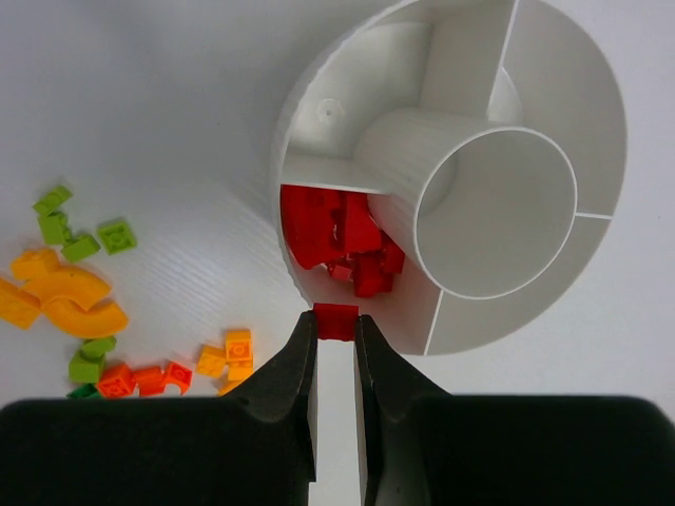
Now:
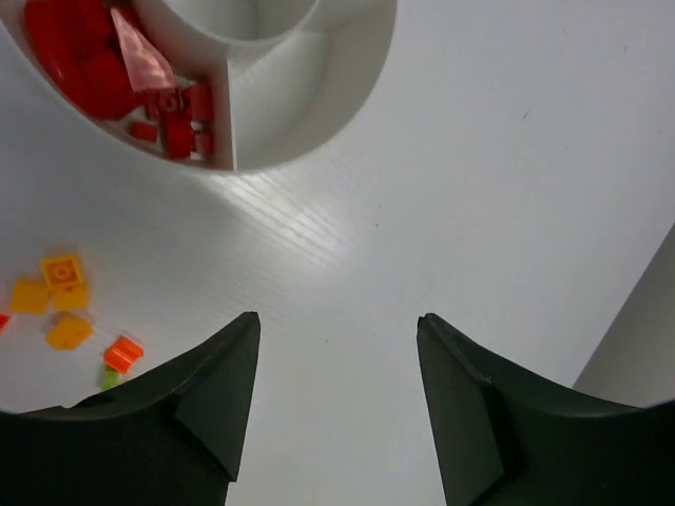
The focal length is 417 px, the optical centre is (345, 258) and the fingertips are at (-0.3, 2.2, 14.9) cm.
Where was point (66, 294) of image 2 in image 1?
[240, 368]
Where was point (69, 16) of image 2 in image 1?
[312, 197]
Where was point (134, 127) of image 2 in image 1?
[334, 266]
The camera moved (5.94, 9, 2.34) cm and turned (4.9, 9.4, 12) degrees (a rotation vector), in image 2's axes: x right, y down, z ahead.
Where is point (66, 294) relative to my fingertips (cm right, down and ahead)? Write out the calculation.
In image 1: (240, 368)
Lens distortion: small
Without the rotation = (240, 368) rotated by (-4.9, -9.4, -12) degrees = (191, 443)
Shift in y = 443 − 294 = 149 px
Pixels from centre = 443 − 258 = 185 px
Depth = (focal length × move down − pixels from centre × move ahead) / shift = (417 × 9 − 185 × 2.34) / 149 = (3753 − 432.9) / 149 = 3320.1 / 149 = 22.3 cm
Right of the camera ≈ -15.1 cm
Down from the camera ≈ 2.0 cm
From the fingertips = (right, down, depth) − fingertips = (-15.1, 2.0, 22.3) − (-0.3, 2.2, 14.9) = (-14.8, -0.2, 7.4) cm
Between the fingers? no
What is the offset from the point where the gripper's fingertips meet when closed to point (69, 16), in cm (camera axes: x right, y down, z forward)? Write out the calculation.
In image 1: (312, 197)
Lens distortion: small
Without the rotation = (312, 197) rotated by (-4.9, -9.4, -12) degrees = (234, 247)
Shift in y = 247 − 16 = 231 px
Pixels from centre = 247 − 258 = -11 px
Depth = (focal length × move down − pixels from centre × move ahead) / shift = (417 × 9 − (-11) × 2.34) / 231 = (3753 − (-25.74)) / 231 = 3778.74 / 231 = 16.4 cm
Right of the camera ≈ -11.0 cm
Down from the camera ≈ -9.7 cm
From the fingertips = (right, down, depth) − fingertips = (-11.0, -9.7, 16.4) − (-0.3, 2.2, 14.9) = (-10.7, -11.9, 1.5) cm
Between the fingers? no
